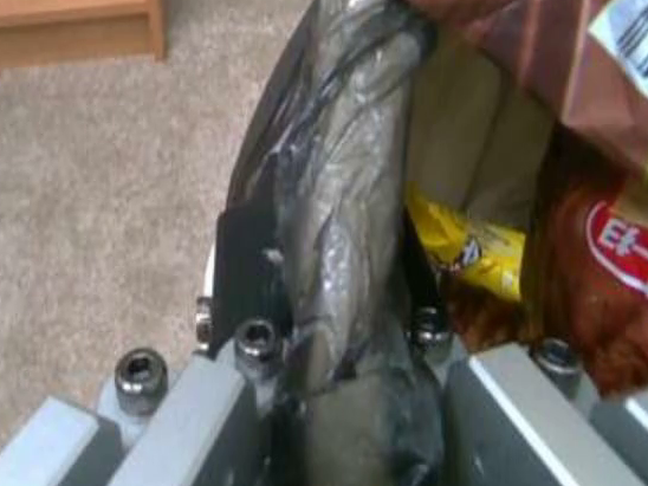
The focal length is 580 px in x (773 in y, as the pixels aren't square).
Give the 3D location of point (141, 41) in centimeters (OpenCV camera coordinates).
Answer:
(-22.8, -18.8, 69.6)

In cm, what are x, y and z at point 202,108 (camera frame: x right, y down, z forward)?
(-14.2, -11.8, 66.8)

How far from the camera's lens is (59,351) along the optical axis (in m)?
0.501

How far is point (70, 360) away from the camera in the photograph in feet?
1.636

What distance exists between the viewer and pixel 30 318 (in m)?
0.513

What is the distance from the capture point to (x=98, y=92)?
2.181 ft

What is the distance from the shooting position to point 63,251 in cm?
55.4

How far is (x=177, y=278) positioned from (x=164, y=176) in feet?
0.338

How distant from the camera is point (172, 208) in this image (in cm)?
59.2

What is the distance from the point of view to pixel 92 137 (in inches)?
24.77

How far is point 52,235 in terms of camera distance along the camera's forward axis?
1.839 ft

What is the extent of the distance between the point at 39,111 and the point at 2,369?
25.9 centimetres

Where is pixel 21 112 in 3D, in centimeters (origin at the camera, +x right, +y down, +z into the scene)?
(-35.5, -11.4, 63.8)

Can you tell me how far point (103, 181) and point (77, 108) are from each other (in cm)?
10.0

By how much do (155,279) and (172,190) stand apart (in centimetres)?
8.7

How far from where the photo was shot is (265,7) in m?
0.771
